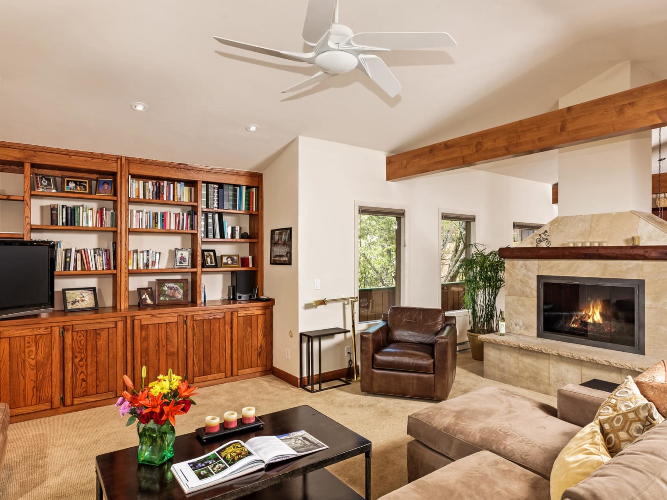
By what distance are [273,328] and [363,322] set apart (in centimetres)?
107

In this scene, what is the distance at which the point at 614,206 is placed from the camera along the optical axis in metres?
3.98

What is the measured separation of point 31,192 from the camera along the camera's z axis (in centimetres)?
409

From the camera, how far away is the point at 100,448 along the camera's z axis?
3.27 meters

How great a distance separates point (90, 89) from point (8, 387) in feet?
8.35

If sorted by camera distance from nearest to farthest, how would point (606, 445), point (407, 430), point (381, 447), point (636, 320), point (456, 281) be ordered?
point (606, 445), point (407, 430), point (381, 447), point (636, 320), point (456, 281)

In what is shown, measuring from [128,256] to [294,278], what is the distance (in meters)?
1.68

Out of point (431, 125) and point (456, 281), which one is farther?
point (456, 281)

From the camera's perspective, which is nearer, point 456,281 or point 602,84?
point 602,84

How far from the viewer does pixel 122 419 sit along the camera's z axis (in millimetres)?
3782

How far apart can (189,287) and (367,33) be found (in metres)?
3.76

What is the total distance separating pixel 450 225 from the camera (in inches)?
241

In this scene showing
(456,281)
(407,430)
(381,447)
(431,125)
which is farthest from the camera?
(456,281)

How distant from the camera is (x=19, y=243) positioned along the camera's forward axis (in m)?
3.80

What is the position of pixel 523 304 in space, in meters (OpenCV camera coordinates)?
(2.11, 0.60, 4.71)

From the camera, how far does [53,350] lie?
3.94 meters

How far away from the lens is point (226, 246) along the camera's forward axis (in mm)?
5284

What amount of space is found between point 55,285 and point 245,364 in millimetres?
2034

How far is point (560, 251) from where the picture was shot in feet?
14.1

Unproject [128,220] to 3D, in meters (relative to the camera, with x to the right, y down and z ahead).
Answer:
(-2.07, -0.30, 4.51)

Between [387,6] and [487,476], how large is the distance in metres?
2.72

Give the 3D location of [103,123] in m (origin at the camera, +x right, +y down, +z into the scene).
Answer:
(-1.98, -1.10, 3.86)

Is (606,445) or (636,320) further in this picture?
(636,320)
